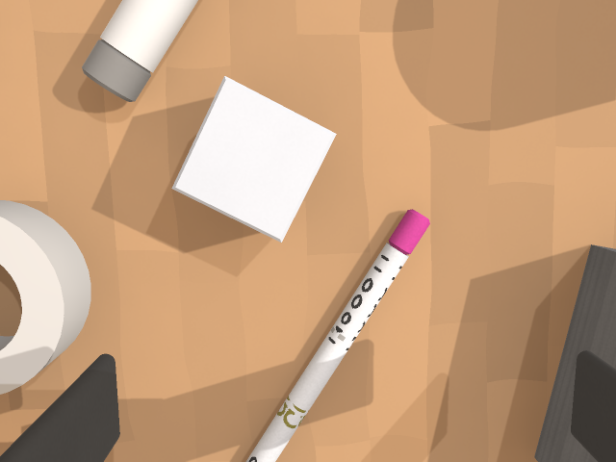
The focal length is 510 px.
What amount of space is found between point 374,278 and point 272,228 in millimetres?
42

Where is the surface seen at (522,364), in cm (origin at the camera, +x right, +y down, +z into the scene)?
(7.0, 4.4, 16.6)

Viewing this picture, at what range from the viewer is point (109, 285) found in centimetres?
15.8

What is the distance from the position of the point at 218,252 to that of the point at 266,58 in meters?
0.060

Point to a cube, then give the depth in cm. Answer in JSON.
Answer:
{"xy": [253, 160], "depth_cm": 12.4}

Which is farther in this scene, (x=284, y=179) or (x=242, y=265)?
(x=242, y=265)

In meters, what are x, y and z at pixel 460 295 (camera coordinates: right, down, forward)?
(0.049, 0.021, 0.162)

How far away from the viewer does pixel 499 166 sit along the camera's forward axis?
15.6 centimetres

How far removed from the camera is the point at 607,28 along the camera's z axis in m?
0.151

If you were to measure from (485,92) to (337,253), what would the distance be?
0.066 m

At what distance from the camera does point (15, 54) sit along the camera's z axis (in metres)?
0.147

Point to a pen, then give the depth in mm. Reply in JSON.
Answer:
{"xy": [341, 336], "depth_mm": 155}

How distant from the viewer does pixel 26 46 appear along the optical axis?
14.7 cm

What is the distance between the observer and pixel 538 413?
0.169m

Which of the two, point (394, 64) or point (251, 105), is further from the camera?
point (394, 64)

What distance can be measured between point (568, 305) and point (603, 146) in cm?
5.1

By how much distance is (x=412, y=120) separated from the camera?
15.3cm

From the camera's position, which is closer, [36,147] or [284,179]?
[284,179]

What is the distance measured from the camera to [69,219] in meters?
0.155
